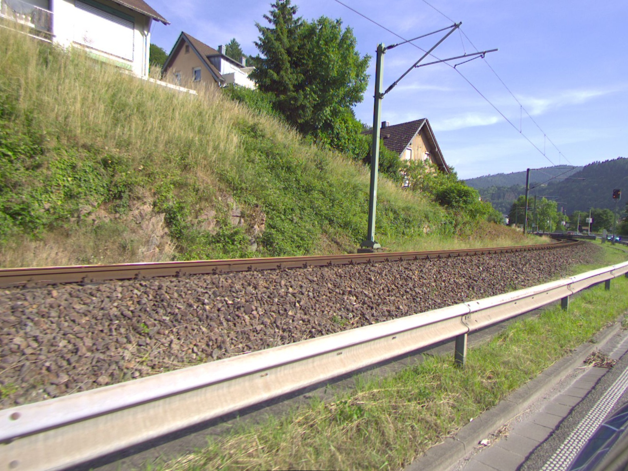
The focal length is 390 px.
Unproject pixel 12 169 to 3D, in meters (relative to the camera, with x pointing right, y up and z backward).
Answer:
(-6.01, 1.26, -7.56)

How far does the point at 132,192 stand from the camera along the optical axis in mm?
9616

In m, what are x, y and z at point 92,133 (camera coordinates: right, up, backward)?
(-5.43, 2.40, -9.33)

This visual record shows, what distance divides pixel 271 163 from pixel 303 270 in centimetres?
1116

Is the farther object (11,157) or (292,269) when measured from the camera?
(11,157)

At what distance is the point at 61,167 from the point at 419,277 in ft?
25.8

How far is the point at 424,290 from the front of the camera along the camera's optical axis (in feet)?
22.7

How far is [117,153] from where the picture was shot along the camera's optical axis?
9764 millimetres

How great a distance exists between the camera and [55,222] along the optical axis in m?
8.12

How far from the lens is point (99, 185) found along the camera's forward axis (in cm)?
898

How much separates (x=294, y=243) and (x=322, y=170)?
726 centimetres

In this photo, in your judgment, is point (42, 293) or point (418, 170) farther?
point (418, 170)

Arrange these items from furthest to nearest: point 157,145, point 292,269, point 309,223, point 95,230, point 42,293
1. point 309,223
2. point 157,145
3. point 95,230
4. point 292,269
5. point 42,293

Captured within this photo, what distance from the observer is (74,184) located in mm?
8471

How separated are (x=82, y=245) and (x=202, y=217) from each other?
3.48 meters

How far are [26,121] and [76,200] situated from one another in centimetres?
188

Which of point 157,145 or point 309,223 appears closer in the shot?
point 157,145

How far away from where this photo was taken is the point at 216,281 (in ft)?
15.5

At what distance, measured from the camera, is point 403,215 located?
24.7 meters

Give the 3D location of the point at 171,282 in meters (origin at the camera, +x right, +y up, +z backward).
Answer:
(-1.63, -0.52, -4.41)

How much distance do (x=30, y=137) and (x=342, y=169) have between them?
1631cm

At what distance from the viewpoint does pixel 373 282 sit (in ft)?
21.0

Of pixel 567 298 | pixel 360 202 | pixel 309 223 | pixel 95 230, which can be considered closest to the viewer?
pixel 567 298
